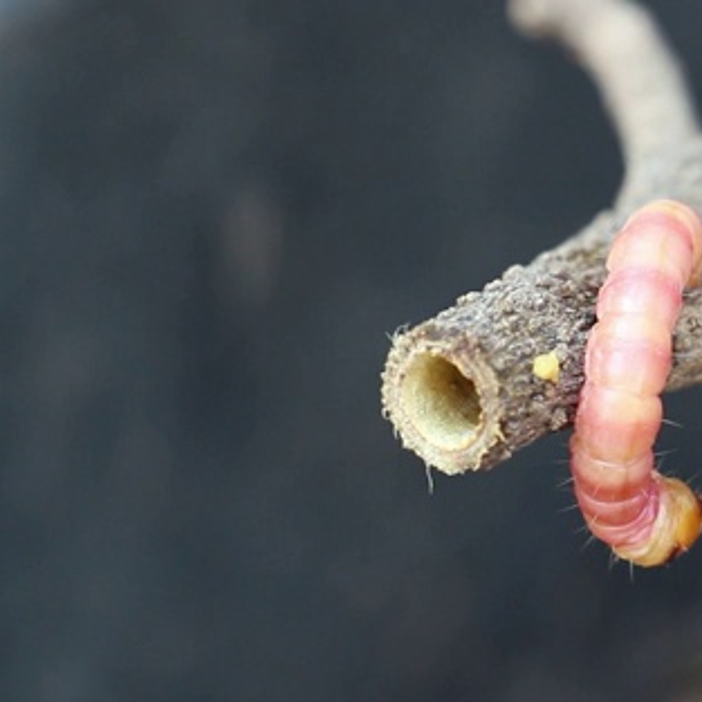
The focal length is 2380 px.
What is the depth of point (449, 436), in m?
0.150
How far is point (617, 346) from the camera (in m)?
0.151
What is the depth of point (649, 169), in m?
0.197
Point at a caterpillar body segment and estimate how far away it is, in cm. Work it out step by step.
Location: (638, 389)
Opposite edges: (629, 559), (651, 205)
Apparent size = sqrt((651 - 629)**2 + (559 - 205)**2) = 355 px
Actual size ~ 2.3 cm
Depth = focal length * actual size / apparent size = 2380 * 2.3 / 355 = 15.4 cm
